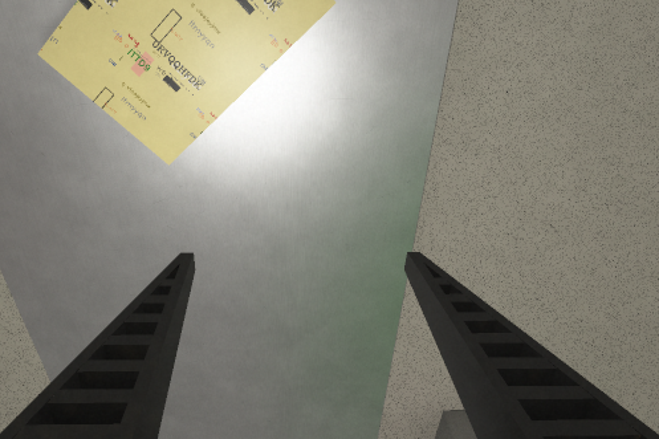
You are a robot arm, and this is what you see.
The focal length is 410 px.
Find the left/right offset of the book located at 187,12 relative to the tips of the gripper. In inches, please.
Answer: left 3.1 inches
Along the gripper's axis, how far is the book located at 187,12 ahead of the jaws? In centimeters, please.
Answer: 29.0 centimeters
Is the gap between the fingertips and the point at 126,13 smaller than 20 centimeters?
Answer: no
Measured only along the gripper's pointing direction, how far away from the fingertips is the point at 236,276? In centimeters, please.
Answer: 33.7 centimeters
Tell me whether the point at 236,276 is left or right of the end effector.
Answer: left
